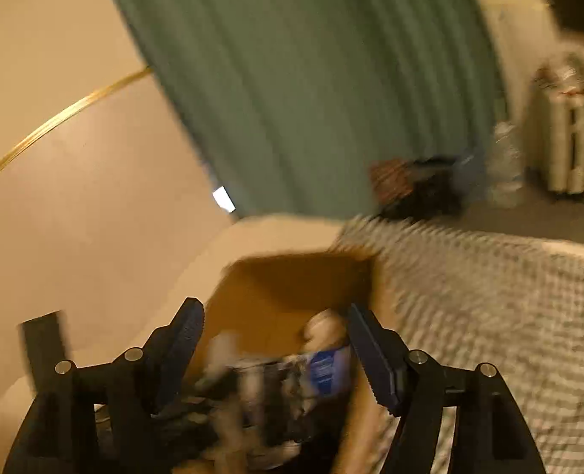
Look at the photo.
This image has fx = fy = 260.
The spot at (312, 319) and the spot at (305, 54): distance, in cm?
108
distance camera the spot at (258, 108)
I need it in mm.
823
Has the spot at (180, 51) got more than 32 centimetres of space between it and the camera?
Yes.
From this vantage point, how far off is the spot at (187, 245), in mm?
700
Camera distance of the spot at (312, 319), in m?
0.38
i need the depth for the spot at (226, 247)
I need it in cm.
69
